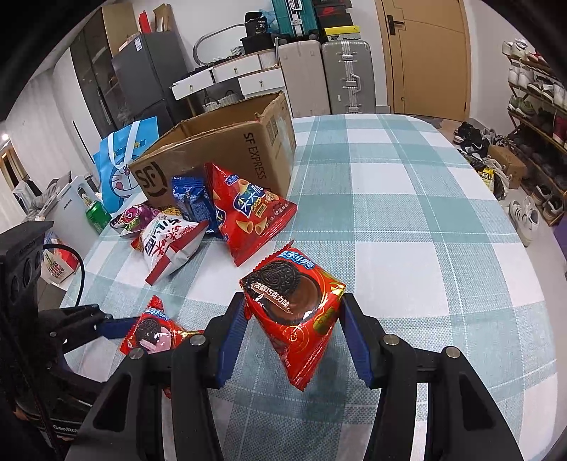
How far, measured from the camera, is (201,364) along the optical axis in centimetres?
6.8

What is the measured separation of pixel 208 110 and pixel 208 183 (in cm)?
185.2

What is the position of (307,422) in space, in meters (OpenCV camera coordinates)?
(0.008, 0.112, 0.104)

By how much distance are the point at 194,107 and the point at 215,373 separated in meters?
2.252

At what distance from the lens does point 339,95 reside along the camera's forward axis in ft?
4.279

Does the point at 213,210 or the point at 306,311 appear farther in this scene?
the point at 213,210

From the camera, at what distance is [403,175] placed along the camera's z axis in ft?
0.821

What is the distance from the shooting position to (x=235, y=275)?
19.4 centimetres

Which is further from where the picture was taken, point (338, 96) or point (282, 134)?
point (338, 96)

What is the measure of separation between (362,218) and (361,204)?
0.023 meters

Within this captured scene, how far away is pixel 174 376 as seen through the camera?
5.6 cm

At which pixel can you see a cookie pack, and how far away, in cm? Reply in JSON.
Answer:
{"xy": [293, 308], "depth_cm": 10.3}

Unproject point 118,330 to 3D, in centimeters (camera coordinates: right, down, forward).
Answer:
(-15.2, 7.3, 13.1)

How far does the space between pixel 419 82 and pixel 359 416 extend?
7.859ft

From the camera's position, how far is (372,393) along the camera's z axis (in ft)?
0.356

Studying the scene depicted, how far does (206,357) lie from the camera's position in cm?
7.2

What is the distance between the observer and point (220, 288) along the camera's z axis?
0.614 ft

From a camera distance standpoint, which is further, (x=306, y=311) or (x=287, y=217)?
(x=287, y=217)
